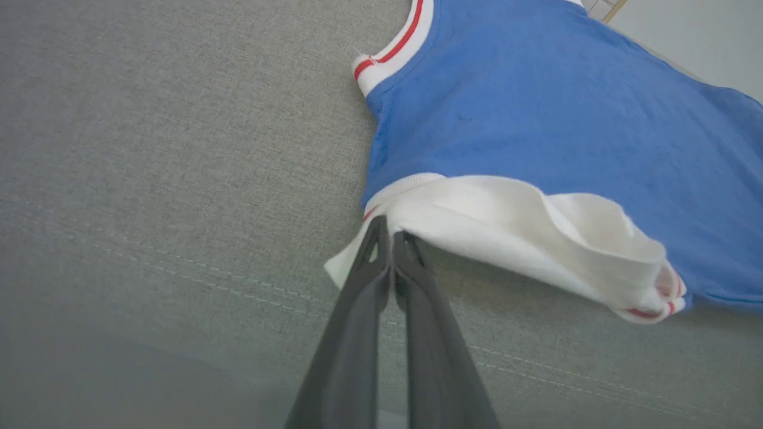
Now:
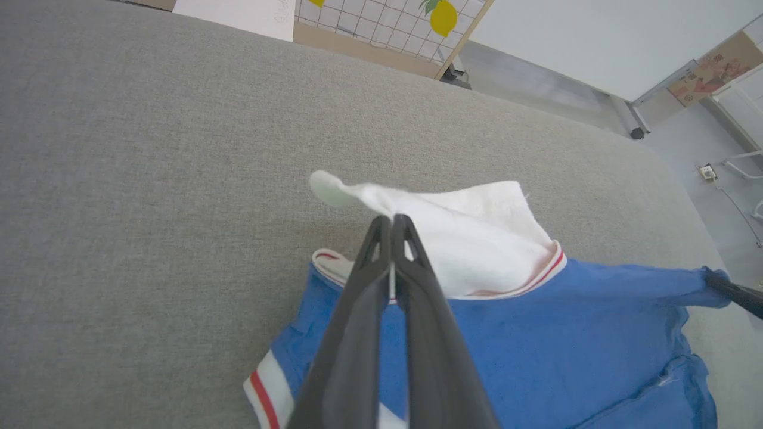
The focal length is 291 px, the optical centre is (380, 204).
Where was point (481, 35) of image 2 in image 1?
hidden
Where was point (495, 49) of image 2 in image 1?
hidden
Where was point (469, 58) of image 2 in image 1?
hidden
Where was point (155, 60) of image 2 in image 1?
out of view
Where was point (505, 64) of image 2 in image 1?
hidden
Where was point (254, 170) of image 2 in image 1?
out of view
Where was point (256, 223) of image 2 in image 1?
out of view
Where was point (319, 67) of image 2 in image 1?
out of view
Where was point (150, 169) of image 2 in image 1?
out of view
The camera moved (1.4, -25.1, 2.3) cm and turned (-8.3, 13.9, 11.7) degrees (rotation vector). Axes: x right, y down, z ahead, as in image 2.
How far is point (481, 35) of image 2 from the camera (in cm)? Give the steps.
Match in image 1: hidden, so can't triangulate
Depth by eye ≈ 102.1 cm
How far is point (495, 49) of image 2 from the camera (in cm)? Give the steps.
Match in image 1: hidden, so can't triangulate
Depth by eye ≈ 110.3 cm
